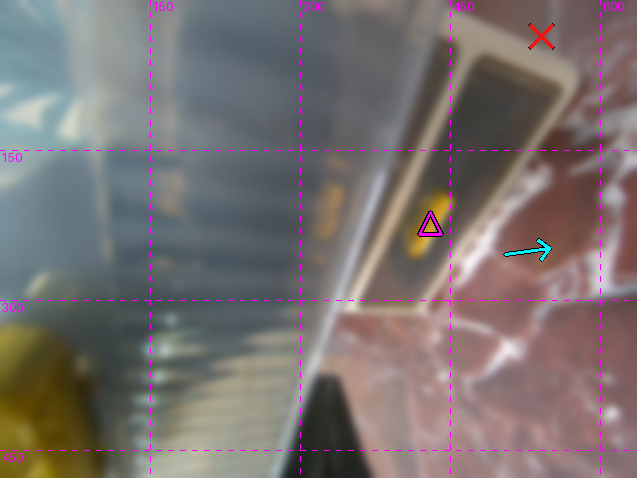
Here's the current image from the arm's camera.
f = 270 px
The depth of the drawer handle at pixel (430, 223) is 0.178 m.
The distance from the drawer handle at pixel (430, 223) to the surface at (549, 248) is 0.073 m.
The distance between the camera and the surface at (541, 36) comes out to 0.180 m.
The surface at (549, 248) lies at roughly 0.166 m from the camera.
